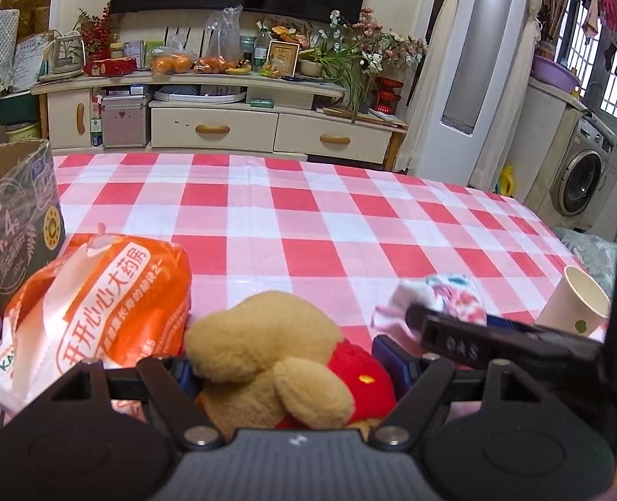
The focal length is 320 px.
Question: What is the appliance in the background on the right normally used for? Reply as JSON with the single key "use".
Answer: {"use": "washing clothes"}

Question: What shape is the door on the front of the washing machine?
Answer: Round

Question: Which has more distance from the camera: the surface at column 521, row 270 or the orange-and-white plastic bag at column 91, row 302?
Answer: surface at column 521, row 270

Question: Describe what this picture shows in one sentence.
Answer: A black gripper reaches around a tan and red plush toy on a table with a checked cloth, with a snack bag, a paper cup and a cluttered cabinet also in view.

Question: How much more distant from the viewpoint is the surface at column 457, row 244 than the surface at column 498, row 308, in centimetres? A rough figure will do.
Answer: 8

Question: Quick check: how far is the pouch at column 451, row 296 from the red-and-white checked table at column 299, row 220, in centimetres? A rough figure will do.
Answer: 17

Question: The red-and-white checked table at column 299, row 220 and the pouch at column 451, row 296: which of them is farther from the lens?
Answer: red-and-white checked table

